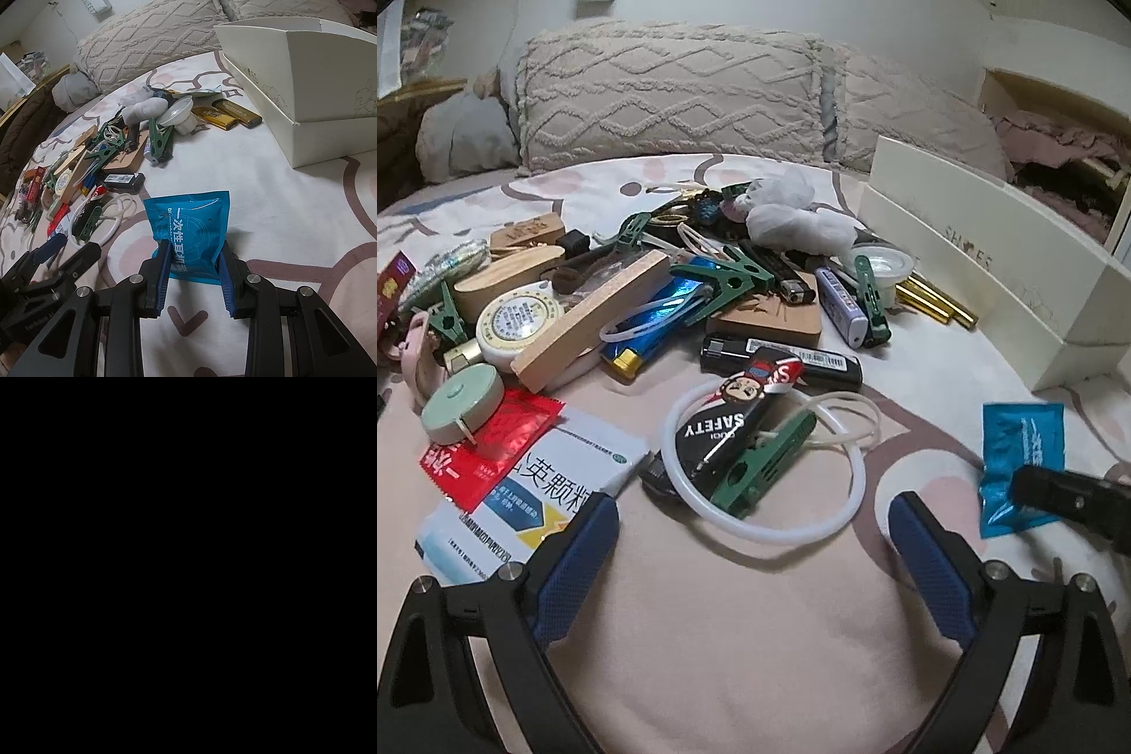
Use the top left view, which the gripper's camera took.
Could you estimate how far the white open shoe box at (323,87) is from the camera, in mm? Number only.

80

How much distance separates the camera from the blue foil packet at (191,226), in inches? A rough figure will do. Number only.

4

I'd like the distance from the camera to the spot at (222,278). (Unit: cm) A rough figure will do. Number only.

9

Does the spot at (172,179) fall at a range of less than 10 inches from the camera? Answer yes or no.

Yes.

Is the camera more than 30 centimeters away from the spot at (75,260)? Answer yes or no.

No.

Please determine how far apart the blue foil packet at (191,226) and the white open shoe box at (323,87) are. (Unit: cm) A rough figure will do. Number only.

13

